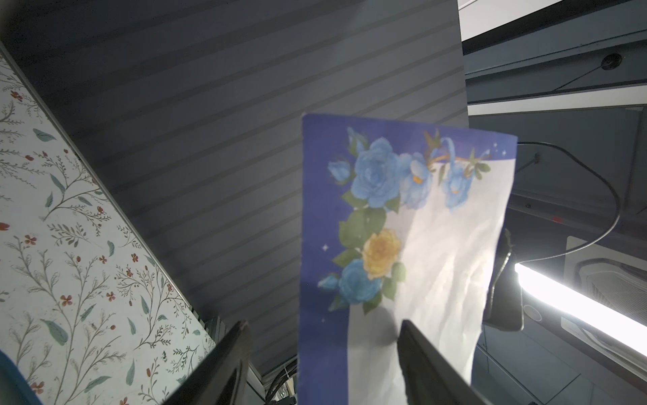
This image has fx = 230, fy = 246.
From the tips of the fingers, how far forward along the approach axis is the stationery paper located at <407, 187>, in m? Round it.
That'd be 0.02 meters.

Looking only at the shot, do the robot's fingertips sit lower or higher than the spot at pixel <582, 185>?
The robot's fingertips are lower in the shot.

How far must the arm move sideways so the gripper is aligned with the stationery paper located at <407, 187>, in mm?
About 32 millimeters to the right, I think.

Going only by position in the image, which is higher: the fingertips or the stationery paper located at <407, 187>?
The stationery paper located at <407, 187> is higher in the image.

